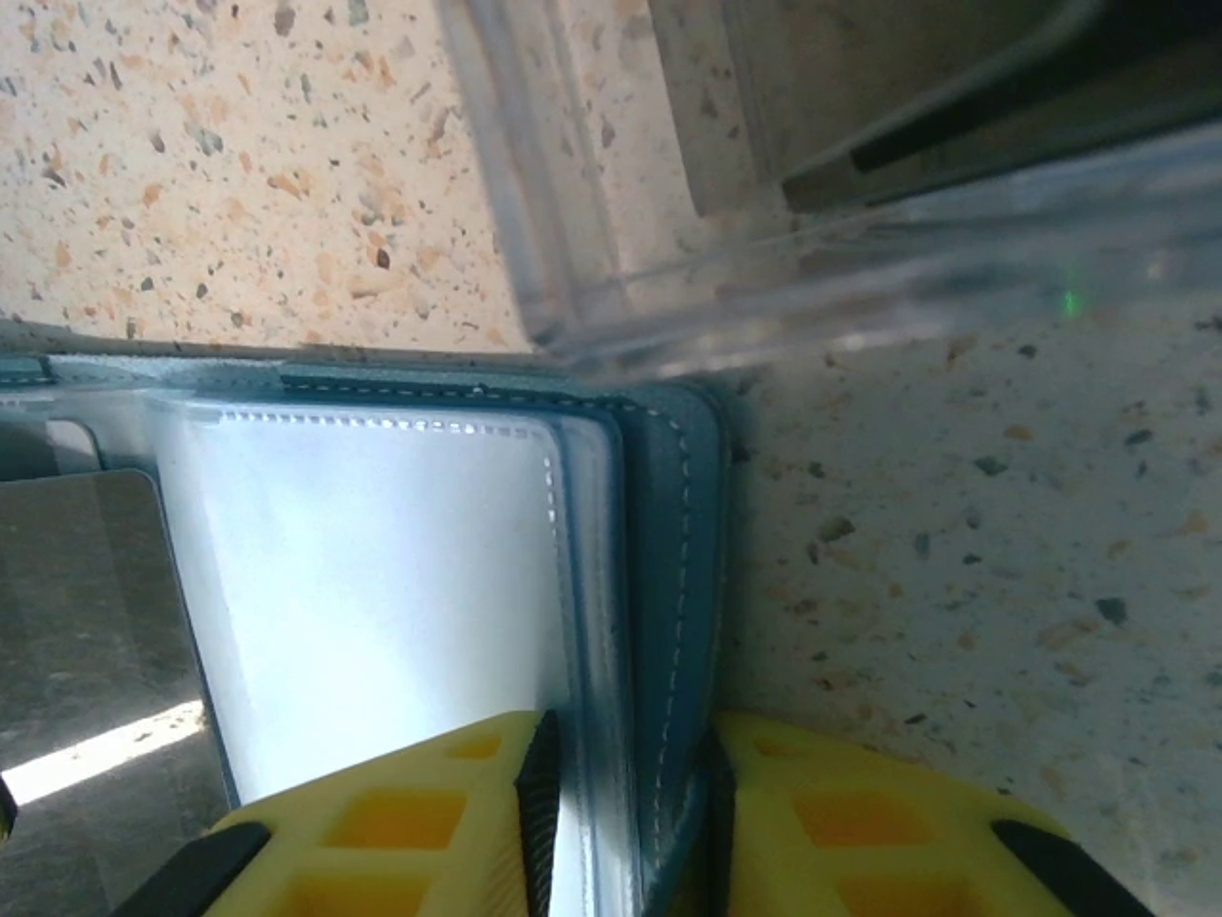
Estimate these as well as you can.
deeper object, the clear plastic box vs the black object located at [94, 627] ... the black object
